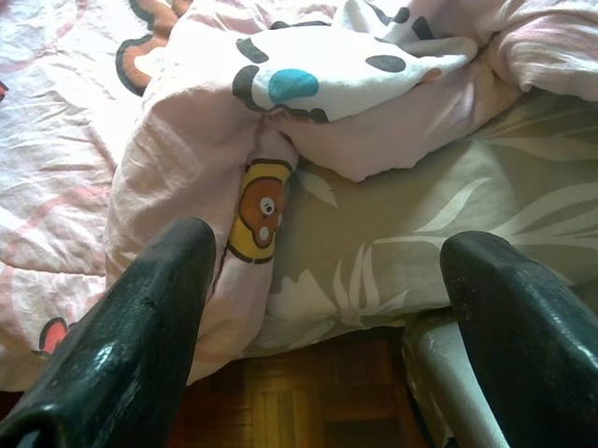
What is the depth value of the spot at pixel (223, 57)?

8.4 in

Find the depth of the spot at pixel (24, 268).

11.8 in

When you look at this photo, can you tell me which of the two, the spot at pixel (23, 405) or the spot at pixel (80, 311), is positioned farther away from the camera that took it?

the spot at pixel (80, 311)

